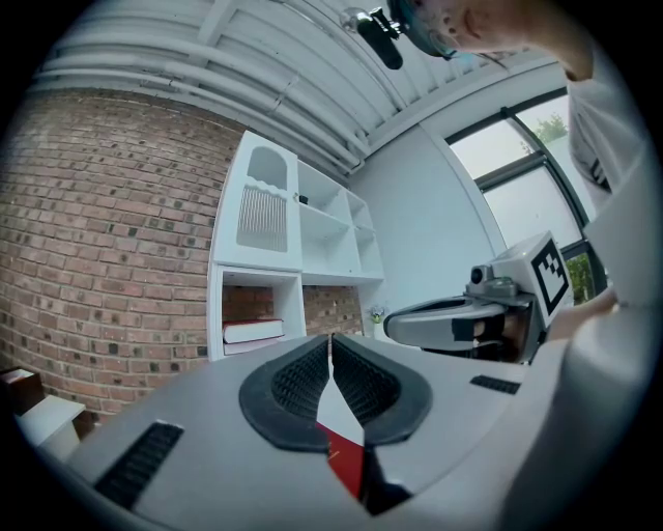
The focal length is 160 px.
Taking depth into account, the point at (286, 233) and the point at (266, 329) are 13 inches apart.
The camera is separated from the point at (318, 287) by 40 inches.
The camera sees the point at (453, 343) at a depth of 4 inches.
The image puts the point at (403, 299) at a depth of 40 inches.
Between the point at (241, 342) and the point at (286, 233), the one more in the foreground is the point at (241, 342).
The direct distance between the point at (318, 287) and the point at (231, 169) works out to 31 inches.
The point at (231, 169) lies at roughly 18 inches from the camera.
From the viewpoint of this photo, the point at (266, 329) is 16 inches away.
